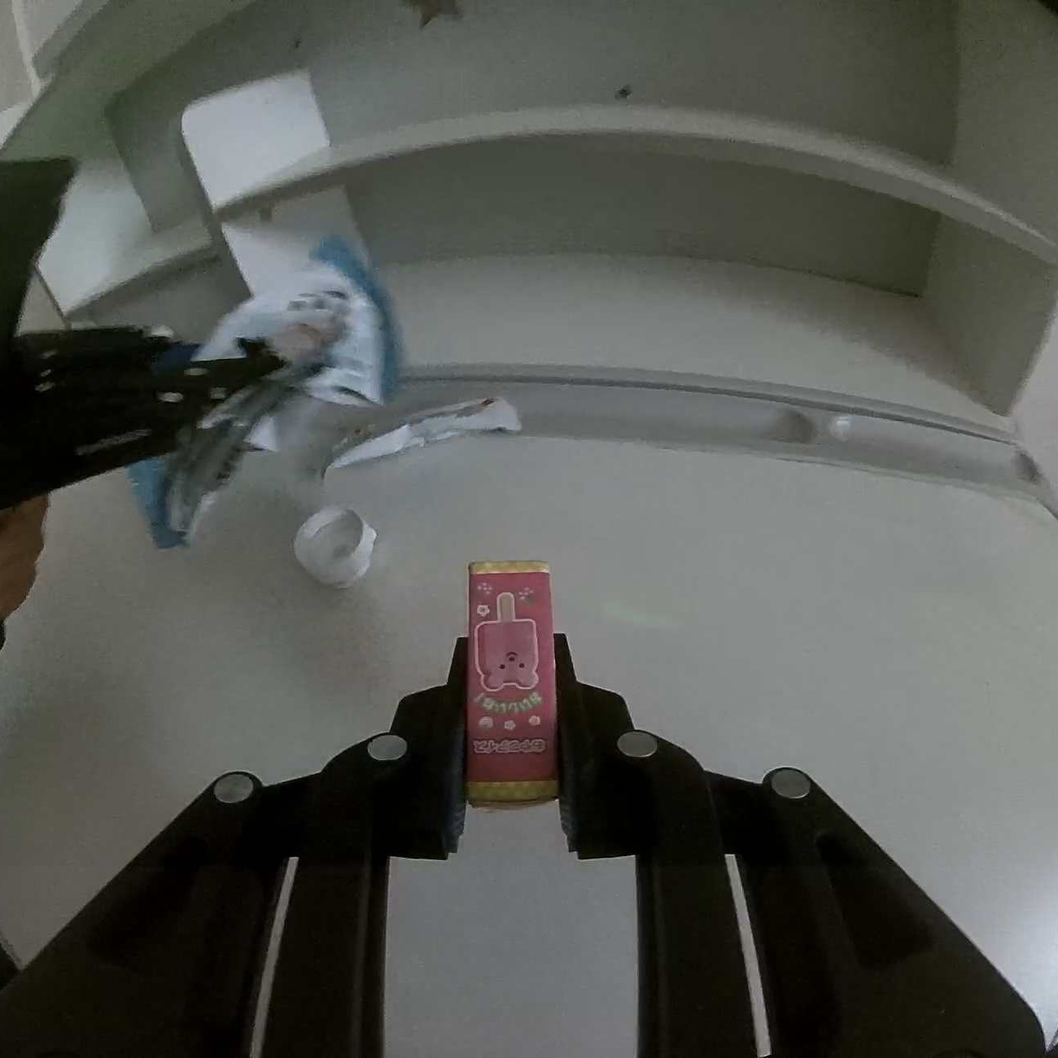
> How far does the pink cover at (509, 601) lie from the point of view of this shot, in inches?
4 inches
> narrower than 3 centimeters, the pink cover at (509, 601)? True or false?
true
